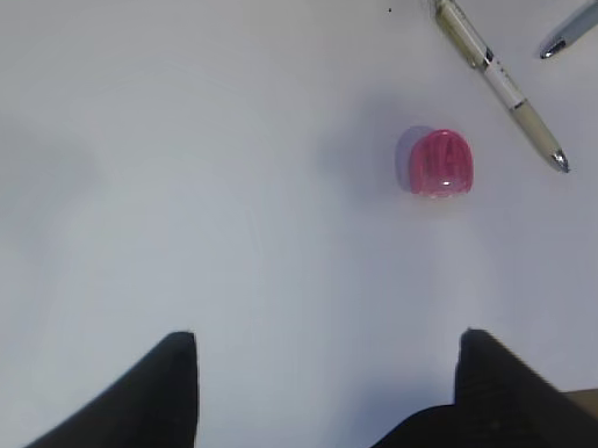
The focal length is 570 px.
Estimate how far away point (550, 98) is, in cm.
37.9
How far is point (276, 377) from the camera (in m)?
0.340
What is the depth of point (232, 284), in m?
0.339
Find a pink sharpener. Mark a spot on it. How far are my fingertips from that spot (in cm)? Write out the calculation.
Where the fingertips would meet: at (328, 371), depth: about 12.0 cm
Pink sharpener: at (441, 170), depth: about 34.8 cm
Forward = object depth - fingertip depth = 34.8 - 12.0 = 22.8 cm
Right of the fingertips: about 7.3 cm
Down from the fingertips: about -6.3 cm
Total distance = sqrt(forward^2 + right^2 + down^2) = sqrt(22.8^2 + 7.3^2 + (-6.3)^2) = 24.8 cm
